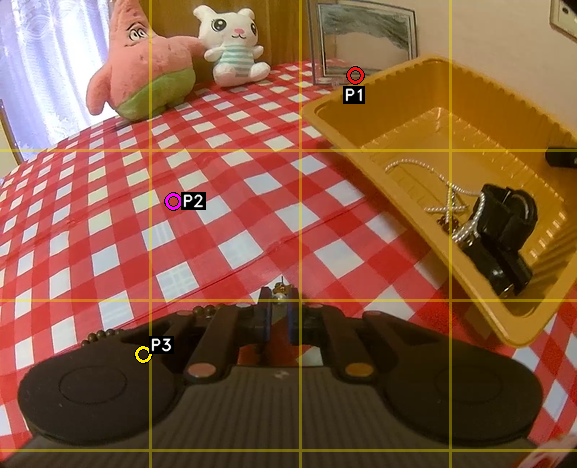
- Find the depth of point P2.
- 9.5 inches
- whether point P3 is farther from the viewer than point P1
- no
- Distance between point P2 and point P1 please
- 14.7 inches
